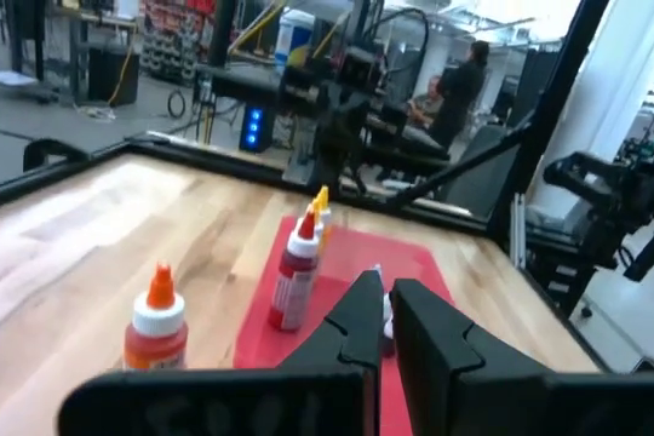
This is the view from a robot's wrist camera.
Which way to the red bottle at pixel [299, 254] from the tool tip, left or right?
1) left 2) right
1) left
Am I, at my fingertips, closer than 0.4 m to the orange-capped food coloring bottle at pixel [156, 331]?
1) Yes 2) No
1) Yes
Which side of the fingers is the red tray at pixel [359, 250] on, and how far over?
left by 0.007 m
Advance the TCP 0.1 m along its approach direction: would it remain short of the red bottle at pixel [299, 254]?
1) No 2) Yes
2) Yes
How far in the gripper's pointing direction does the red tray lie beyond the fingertips?
1) 0.366 m 2) 0.763 m 3) 3.310 m 4) 1.589 m
1) 0.366 m
